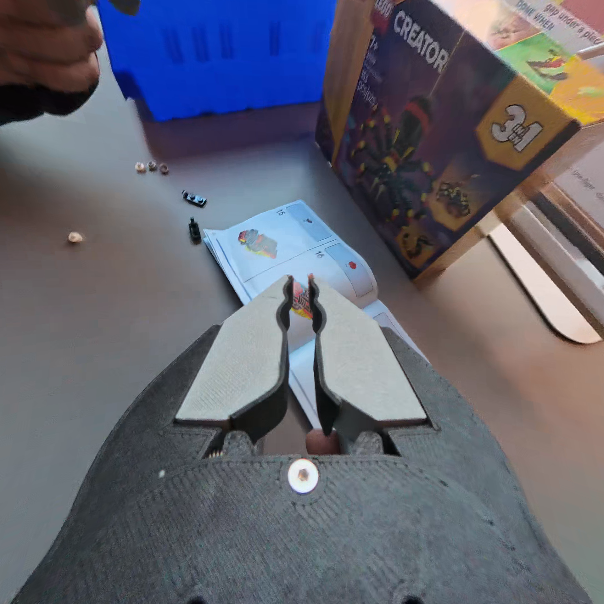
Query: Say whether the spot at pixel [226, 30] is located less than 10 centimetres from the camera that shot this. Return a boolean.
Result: False
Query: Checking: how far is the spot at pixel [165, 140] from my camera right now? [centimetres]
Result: Approx. 27 centimetres
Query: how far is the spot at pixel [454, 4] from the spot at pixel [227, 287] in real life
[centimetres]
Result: Approx. 22 centimetres
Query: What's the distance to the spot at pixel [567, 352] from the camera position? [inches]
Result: Approx. 9 inches
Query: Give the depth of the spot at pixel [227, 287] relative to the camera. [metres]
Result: Approx. 0.21 metres
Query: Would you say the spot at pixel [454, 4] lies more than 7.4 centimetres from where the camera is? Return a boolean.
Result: True
